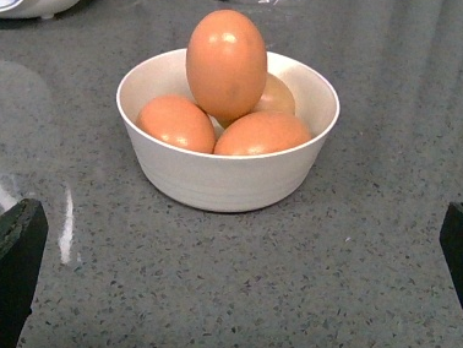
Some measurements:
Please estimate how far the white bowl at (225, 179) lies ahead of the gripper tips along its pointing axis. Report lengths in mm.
105 millimeters or so.

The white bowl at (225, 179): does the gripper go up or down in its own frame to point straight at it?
Move the gripper down.

